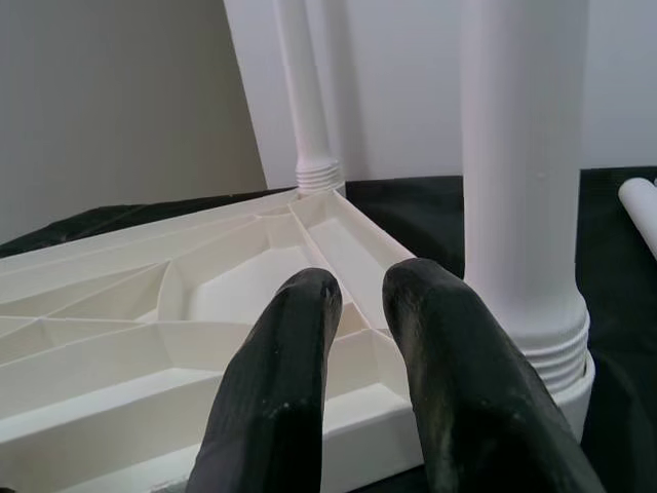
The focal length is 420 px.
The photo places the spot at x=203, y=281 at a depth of 35 centimetres.
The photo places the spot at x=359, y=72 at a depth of 52 centimetres.
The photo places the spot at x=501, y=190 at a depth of 15 centimetres.
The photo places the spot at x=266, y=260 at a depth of 37 centimetres.
